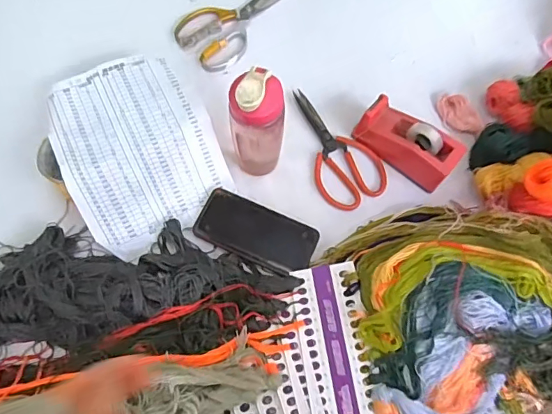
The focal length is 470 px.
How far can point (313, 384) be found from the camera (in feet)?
1.801

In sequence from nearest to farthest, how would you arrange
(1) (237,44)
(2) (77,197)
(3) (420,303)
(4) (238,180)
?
(3) (420,303) < (2) (77,197) < (4) (238,180) < (1) (237,44)

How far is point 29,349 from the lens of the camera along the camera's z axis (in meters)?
0.599

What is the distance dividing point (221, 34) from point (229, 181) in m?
0.262

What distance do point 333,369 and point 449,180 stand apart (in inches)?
13.09

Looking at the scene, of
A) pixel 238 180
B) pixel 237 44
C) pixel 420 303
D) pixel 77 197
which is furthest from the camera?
pixel 237 44

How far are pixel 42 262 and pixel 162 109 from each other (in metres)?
0.255

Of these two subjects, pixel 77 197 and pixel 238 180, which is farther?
pixel 238 180

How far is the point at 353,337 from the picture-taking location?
1.872 ft

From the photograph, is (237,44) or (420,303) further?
(237,44)

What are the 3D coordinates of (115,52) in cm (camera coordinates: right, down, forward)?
(-27.1, -26.1, 79.5)

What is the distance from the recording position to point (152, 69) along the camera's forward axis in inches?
26.49

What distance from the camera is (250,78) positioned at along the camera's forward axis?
0.526m

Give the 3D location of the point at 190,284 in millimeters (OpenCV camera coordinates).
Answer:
(-110, 100, 608)

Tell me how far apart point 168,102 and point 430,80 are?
1.401ft

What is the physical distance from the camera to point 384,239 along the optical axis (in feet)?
2.081

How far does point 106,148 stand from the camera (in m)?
0.624

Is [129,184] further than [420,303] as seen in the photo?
Yes

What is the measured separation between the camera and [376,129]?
0.682m

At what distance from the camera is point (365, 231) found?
0.677m

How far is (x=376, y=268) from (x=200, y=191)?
0.273 m

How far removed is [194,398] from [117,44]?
586 millimetres

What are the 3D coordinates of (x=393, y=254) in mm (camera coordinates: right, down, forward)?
(151, 61, 604)
